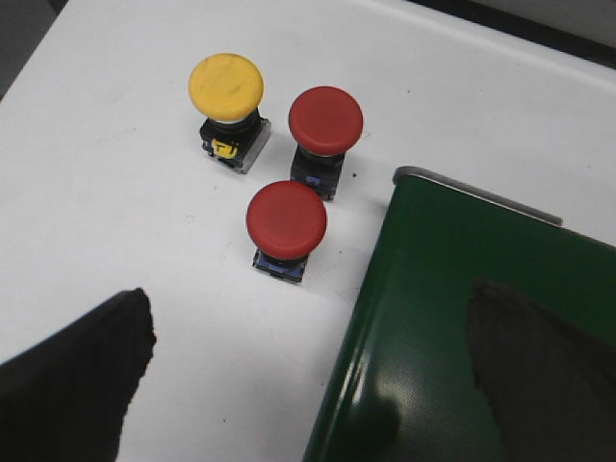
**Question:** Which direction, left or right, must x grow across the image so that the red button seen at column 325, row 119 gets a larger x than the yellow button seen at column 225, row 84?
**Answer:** right

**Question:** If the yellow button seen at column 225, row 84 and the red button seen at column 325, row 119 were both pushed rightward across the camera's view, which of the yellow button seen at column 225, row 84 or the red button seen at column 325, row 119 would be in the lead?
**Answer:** the red button

